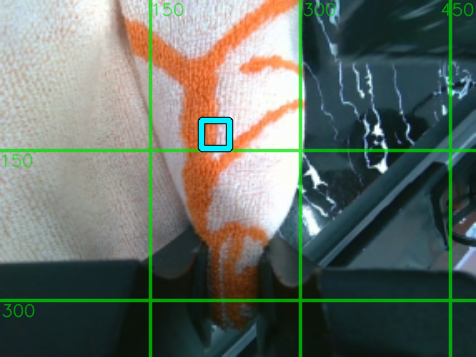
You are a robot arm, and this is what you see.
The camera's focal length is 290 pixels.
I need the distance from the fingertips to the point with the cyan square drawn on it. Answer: approx. 5.8 cm
